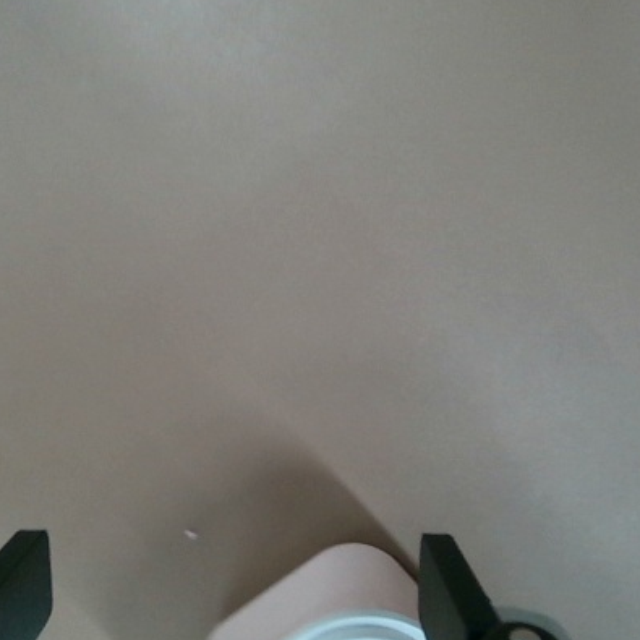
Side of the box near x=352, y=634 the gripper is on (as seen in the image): left
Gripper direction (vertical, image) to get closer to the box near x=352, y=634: down.
